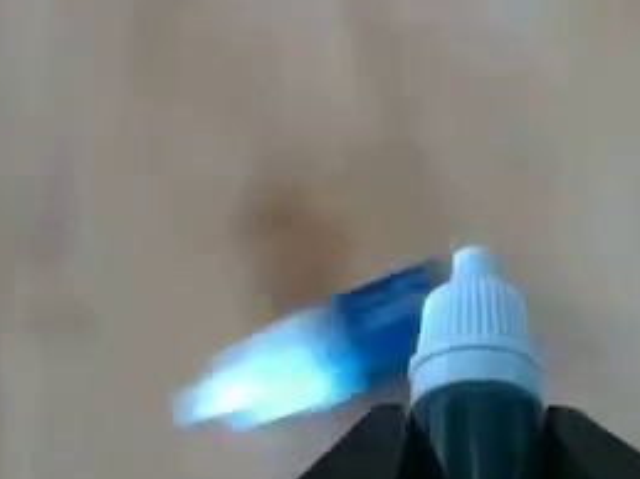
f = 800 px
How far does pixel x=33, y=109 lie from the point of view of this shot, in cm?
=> Seen from the camera, pixel x=33, y=109 lies at a depth of 19.3 cm.
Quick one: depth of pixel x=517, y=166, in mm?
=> In this image, the depth of pixel x=517, y=166 is roughly 161 mm.
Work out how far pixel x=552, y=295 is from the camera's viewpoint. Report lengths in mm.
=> Pixel x=552, y=295 lies at roughly 145 mm from the camera.
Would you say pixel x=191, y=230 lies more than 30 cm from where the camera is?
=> no
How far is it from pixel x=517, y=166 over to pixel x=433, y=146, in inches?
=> From pixel x=517, y=166 to pixel x=433, y=146 it is 0.7 in.
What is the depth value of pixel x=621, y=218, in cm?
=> Pixel x=621, y=218 sits 15.1 cm from the camera.
